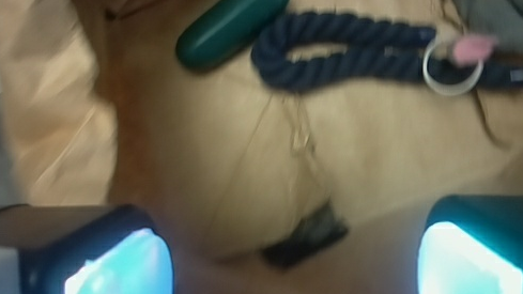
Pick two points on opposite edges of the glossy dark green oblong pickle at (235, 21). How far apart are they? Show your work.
Physical span ~ 2.8 cm
Edges: (218, 2), (251, 40)
Apparent span = sqrt((251 - 218)**2 + (40 - 2)**2) = 50 px
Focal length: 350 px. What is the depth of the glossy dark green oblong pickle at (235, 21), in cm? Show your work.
Depth = focal length * physical span / apparent span = 350 * 2.8 / 50 = 19.6 cm
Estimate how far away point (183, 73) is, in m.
0.21
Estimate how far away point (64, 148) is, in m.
0.10
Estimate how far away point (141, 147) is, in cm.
20.8
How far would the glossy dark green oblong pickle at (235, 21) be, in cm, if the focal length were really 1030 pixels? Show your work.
Depth = focal length * physical span / apparent span = 1030 * 2.8 / 50 = 57.7 cm
